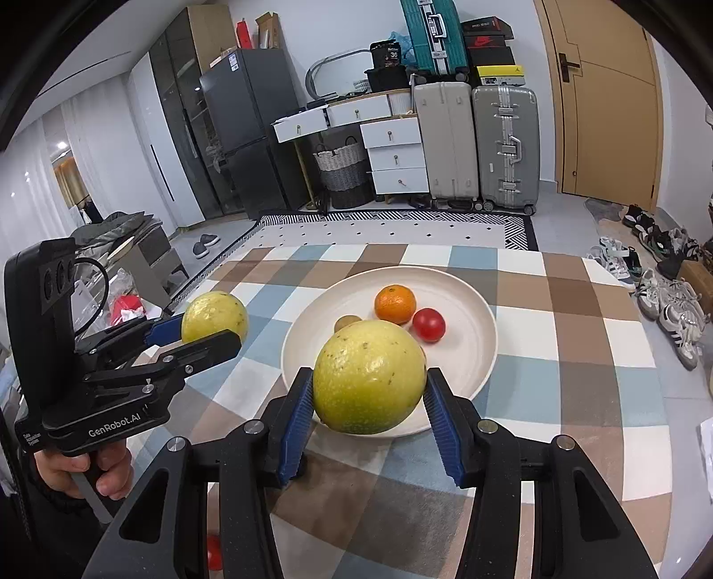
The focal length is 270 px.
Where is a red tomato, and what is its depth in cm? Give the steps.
Position in the image: (429, 324)
Edges: (416, 312), (441, 337)
Span in the image = sqrt((441 - 416)**2 + (337 - 312)**2) = 35 px
Actual span ~ 3.2 cm
Distance from the camera = focal length * actual span / span in the image = 270 * 3.2 / 35 = 24.7 cm
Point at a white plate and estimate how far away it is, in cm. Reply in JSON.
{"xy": [464, 354], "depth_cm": 23.1}
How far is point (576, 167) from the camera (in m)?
1.308
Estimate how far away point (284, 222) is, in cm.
186.8
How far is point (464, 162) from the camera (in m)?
1.287
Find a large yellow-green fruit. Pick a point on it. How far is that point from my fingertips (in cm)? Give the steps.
Where the fingertips would meet: pixel (371, 383), depth ~ 12.9 cm
Large yellow-green fruit: pixel (370, 370), depth ~ 9.6 cm
Ahead = object depth - fingertip depth = 9.6 - 12.9 = -3.3 cm
Right of the fingertips ~ -0.1 cm
Down from the fingertips ~ -1.4 cm
Distance = sqrt(ahead**2 + right**2 + down**2) = sqrt((-3.3)**2 + (-0.1)**2 + (-1.4)**2) = 3.6 cm
